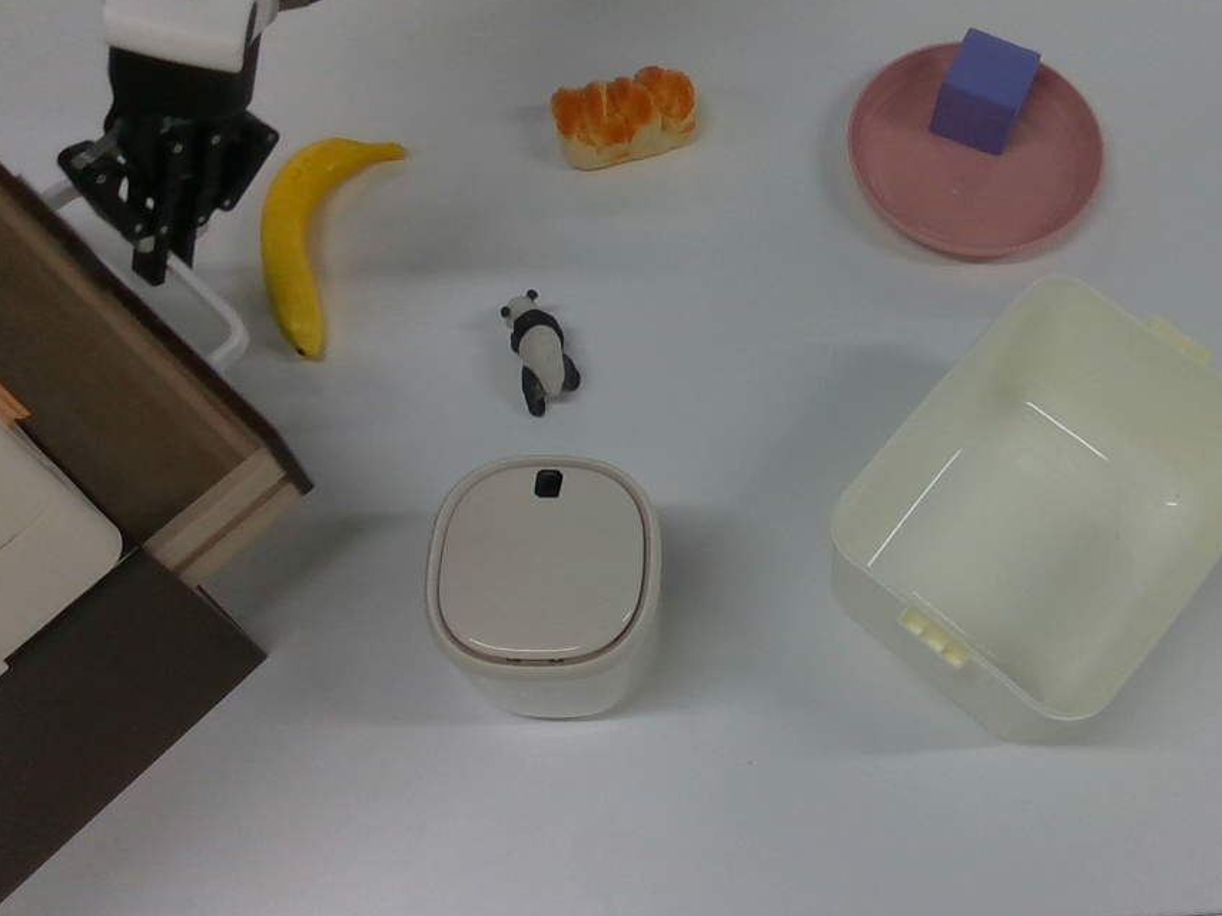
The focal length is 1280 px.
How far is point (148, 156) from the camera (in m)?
0.703
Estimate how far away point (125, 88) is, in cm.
67.4
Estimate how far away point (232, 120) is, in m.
0.739
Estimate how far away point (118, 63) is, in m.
0.671
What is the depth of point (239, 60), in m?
0.620
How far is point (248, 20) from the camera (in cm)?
62.1
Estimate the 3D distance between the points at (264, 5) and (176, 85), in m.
0.066
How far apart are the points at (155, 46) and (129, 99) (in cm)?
8.5
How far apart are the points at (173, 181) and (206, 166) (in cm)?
2.2
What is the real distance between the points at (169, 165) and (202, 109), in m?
0.046
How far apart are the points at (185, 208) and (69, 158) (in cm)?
8.4
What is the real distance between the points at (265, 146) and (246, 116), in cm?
2.3
